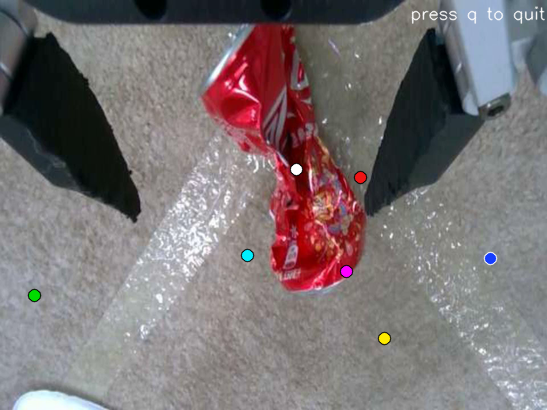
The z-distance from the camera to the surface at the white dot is 6.2 inches.
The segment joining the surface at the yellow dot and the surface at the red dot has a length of 4.5 inches.
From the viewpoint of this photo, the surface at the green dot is 10.9 inches away.
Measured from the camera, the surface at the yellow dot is 9.3 inches away.
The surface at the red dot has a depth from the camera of 7.5 inches.
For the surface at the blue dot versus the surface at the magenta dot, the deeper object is the surface at the blue dot.
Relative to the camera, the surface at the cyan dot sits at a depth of 8.9 inches.
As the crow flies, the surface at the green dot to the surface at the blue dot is 16.0 inches.
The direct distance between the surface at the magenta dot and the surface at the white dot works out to 2.0 inches.
